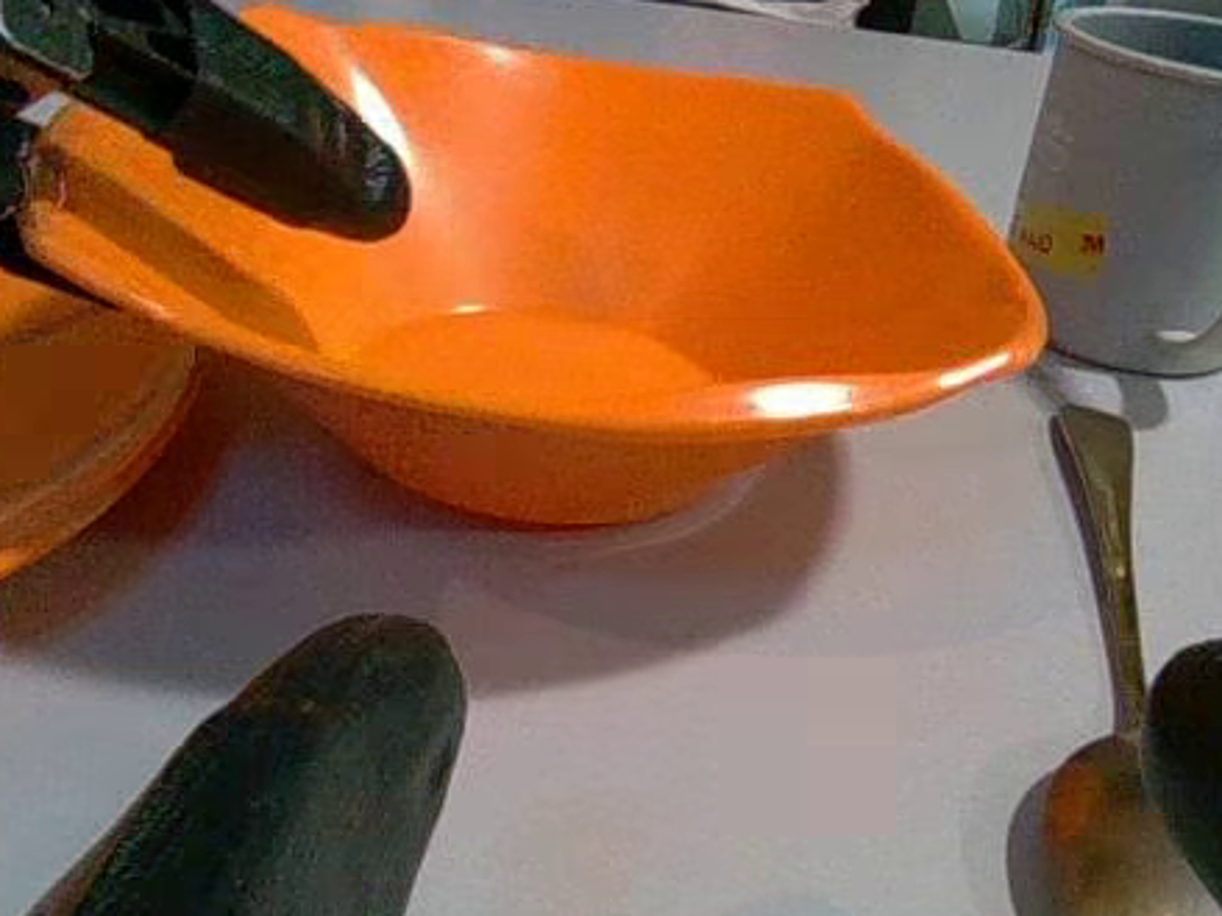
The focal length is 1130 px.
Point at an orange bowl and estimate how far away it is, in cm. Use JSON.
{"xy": [652, 277], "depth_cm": 28.4}
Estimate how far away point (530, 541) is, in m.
0.22
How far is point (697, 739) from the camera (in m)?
0.18
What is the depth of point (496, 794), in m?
0.17
